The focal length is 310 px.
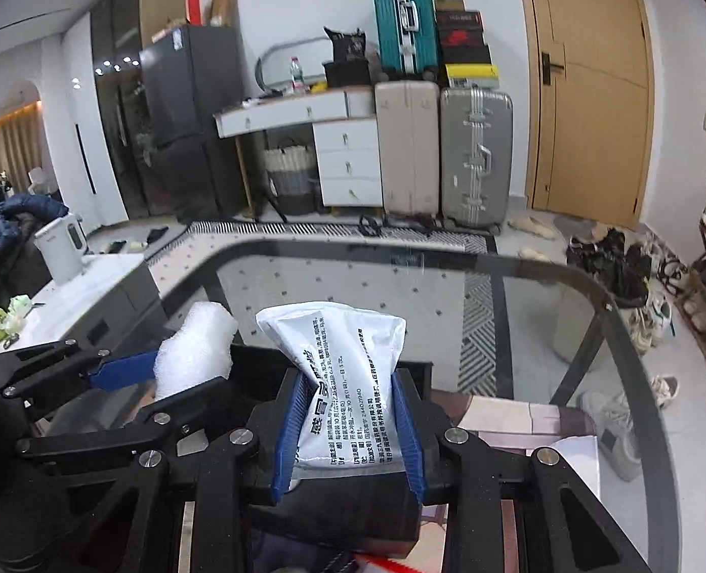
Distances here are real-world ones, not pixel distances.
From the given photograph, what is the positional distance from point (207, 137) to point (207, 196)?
1.324ft

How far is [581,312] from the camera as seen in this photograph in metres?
0.362

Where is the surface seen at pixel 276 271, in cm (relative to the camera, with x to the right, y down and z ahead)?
(-13.3, -2.7, 52.8)

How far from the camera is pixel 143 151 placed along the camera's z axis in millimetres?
1851

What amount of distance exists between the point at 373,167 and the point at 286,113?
54.4 centimetres

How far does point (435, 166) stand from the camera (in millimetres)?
1380

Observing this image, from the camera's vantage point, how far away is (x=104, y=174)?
205.2 centimetres

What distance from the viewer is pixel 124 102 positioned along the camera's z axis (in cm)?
162.5

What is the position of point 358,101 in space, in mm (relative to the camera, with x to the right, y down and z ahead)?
(28, -905, 1330)

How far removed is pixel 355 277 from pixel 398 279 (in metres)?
0.069

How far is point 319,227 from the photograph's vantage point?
1.672 meters

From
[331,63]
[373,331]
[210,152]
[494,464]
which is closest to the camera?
[494,464]

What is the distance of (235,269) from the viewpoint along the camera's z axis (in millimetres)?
546

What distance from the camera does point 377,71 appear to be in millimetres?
1298

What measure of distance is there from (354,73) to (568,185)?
144.2 cm

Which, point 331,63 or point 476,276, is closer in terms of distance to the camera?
point 476,276

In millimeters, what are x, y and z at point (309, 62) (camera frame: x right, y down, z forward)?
(-261, -1394, 1552)

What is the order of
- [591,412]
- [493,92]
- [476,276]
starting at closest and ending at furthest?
[591,412]
[476,276]
[493,92]

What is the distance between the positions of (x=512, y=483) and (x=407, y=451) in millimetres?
34

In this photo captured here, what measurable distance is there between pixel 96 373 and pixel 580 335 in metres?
0.486

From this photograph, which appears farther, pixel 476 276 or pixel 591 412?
pixel 476 276

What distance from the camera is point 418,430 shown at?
80mm
